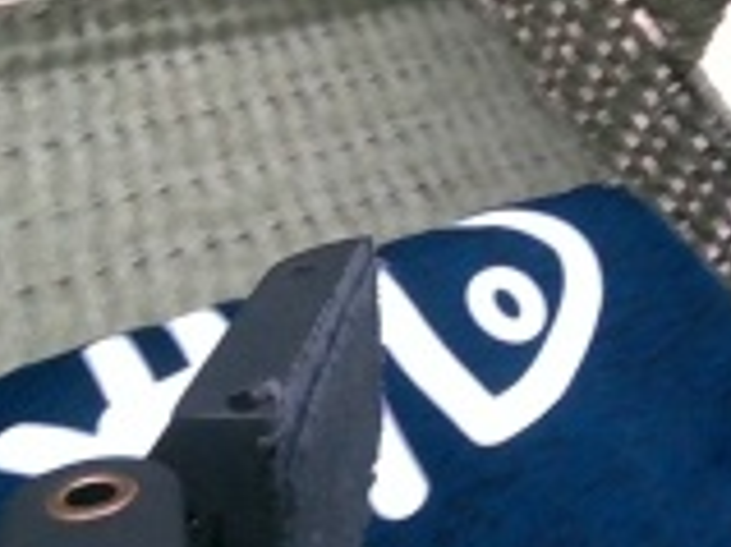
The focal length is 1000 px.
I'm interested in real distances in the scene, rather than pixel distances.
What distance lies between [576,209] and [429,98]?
10.0cm

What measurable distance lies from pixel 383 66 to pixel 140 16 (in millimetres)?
86

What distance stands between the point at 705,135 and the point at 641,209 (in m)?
0.03

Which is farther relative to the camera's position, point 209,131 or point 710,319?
point 209,131

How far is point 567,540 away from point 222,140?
184mm

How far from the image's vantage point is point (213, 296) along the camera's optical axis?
0.30 metres

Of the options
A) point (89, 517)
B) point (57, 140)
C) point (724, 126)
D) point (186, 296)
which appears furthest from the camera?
point (57, 140)

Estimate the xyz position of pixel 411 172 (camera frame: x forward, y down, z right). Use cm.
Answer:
(33.4, -3.4, 1.6)

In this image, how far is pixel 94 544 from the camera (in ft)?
0.22

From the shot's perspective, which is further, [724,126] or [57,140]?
[57,140]

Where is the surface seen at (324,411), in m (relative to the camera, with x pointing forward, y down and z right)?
(0.083, 0.011, -0.003)

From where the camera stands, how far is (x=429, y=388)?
224mm

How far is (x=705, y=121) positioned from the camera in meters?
0.28

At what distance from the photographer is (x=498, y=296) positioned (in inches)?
9.66

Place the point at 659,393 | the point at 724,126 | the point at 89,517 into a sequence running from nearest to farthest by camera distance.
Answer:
the point at 89,517 → the point at 659,393 → the point at 724,126

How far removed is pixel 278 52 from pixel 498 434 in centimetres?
19.1

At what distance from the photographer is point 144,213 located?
12.40 inches

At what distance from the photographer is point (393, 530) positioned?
21.0 cm

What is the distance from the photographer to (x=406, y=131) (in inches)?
13.59

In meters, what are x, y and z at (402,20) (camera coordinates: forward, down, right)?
(0.377, -0.095, 0.015)

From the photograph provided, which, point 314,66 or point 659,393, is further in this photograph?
point 314,66

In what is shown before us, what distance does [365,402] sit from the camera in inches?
3.82

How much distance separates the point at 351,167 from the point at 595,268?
0.10 metres
